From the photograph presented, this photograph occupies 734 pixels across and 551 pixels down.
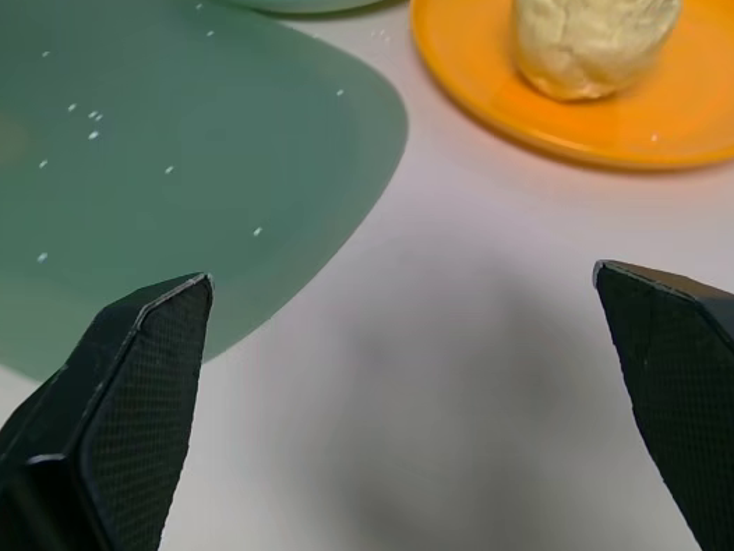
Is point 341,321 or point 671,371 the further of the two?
point 341,321

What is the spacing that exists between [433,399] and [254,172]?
12.2 centimetres

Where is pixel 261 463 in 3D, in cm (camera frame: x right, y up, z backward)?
(-3.2, -5.8, -17.0)

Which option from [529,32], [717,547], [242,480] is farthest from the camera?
[529,32]

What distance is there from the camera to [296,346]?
19.3cm

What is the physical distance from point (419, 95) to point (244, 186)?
100 millimetres

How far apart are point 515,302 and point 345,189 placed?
0.274 ft

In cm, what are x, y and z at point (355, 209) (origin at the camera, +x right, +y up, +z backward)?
(-0.5, 2.7, -22.6)

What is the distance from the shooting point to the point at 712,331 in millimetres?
71

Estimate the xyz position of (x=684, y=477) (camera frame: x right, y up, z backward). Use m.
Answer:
(0.044, -0.028, -0.078)

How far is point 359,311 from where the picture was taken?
20.2cm

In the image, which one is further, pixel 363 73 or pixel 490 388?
pixel 363 73

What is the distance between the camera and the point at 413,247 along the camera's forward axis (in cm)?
21.8

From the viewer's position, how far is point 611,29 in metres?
0.23

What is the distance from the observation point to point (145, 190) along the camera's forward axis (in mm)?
228

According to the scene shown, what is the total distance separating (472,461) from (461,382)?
0.03m

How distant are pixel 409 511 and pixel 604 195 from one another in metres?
0.15

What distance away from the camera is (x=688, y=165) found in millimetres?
232

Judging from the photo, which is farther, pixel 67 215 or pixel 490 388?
pixel 67 215

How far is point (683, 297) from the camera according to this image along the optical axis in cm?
7.7

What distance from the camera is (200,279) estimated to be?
0.09 m

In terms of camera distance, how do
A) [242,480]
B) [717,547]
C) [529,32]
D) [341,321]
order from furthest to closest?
1. [529,32]
2. [341,321]
3. [242,480]
4. [717,547]

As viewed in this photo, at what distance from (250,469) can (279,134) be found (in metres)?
0.15
